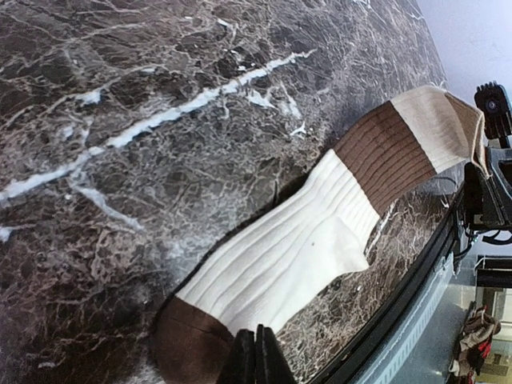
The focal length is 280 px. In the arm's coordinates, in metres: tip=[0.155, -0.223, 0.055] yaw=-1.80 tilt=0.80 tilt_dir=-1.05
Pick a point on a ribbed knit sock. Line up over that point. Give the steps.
Ribbed knit sock: pixel (270, 270)
Going straight down, the gripper lands at: (205, 309)
Error right in the picture ≈ 0.038 m
Error up in the picture ≈ 0.015 m
Picture right, in the arm's axes = (cos(yaw), sin(yaw)) = (cos(-1.80), sin(-1.80)) = (-0.227, -0.974)
Picture up, in the arm's axes = (-sin(yaw), cos(yaw)) = (0.974, -0.227)
Move = error right · picture right + error up · picture up = 0.038 · (-0.227, -0.974) + 0.015 · (0.974, -0.227) = (0.006, -0.040) m
Target = tip + move = (0.155, -0.223) + (0.006, -0.040) = (0.161, -0.263) m
Distance to move = √(0.006² + (-0.040)²) = 0.040 m
Already lined up (within 0.02 m)? 0.040 ≥ 0.02, so no
